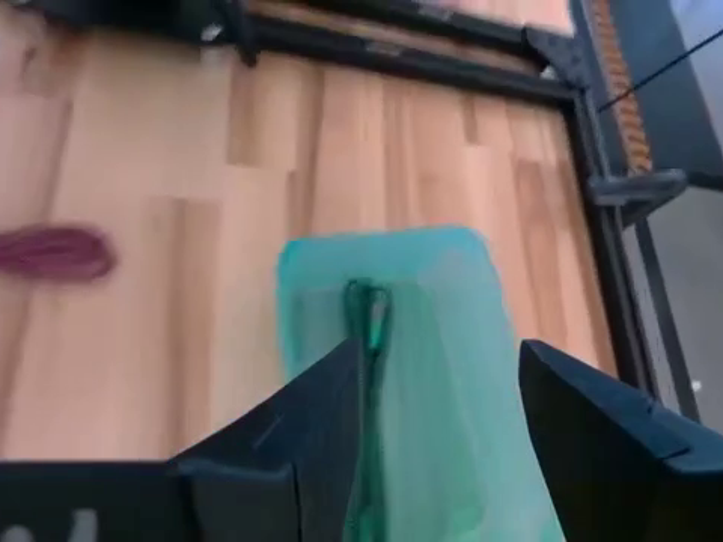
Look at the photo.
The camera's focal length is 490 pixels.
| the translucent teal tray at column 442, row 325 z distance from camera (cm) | 33.7 |
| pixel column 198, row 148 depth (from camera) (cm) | 33.6 |
